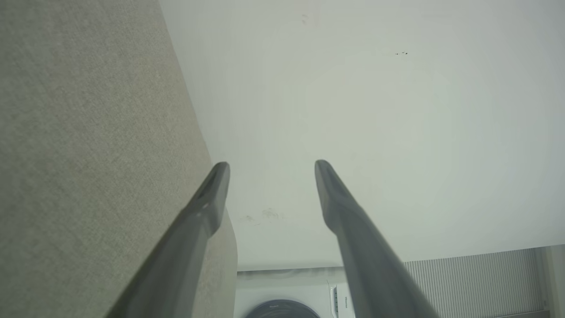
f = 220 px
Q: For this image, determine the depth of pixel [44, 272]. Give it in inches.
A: 4.9 in.
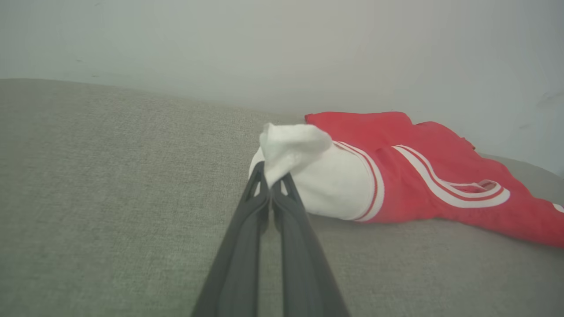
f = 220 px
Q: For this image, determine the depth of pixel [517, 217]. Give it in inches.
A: 8.5 in.
